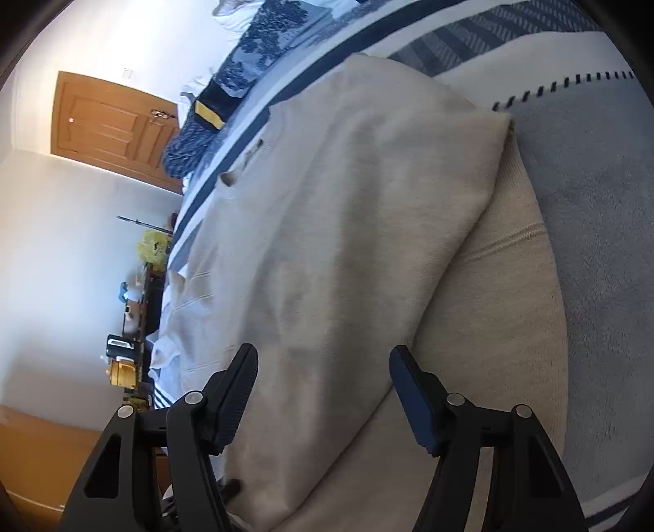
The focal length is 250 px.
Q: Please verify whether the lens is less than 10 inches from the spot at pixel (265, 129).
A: No
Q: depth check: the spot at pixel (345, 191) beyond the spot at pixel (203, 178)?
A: No
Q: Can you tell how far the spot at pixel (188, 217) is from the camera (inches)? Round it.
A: 27 inches
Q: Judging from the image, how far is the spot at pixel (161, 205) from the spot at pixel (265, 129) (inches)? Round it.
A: 93 inches
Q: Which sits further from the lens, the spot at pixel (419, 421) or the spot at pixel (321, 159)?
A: The spot at pixel (321, 159)
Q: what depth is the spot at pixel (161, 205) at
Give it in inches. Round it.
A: 81 inches
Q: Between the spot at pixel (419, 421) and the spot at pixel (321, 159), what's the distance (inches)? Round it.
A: 8 inches
